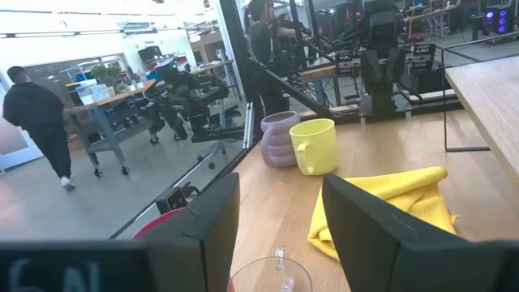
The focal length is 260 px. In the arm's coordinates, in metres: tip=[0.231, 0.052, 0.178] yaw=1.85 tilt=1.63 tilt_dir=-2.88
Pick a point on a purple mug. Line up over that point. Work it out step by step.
Purple mug: at (278, 153)
Going straight down, the gripper lands: below the image
Offset right in the image ~ -0.002 m
Offset up in the image ~ 0.427 m
Image right, in the arm's axes = (cos(yaw), sin(yaw)) = (cos(1.85), sin(1.85)) = (-0.276, 0.961)
Image up, in the arm's axes = (-sin(yaw), cos(yaw)) = (-0.961, -0.276)
Move = offset right * image right + offset up * image up = -0.002 * (-0.276, 0.961) + 0.427 * (-0.961, -0.276) = (-0.410, -0.120) m
Target = tip + move = (0.231, 0.052) + (-0.410, -0.120) = (-0.179, -0.068) m
Distance to move = sqrt((-0.410)**2 + (-0.120)**2) = 0.427 m
Lined up before the move (within 0.02 m)? 0.427 >= 0.02, so no
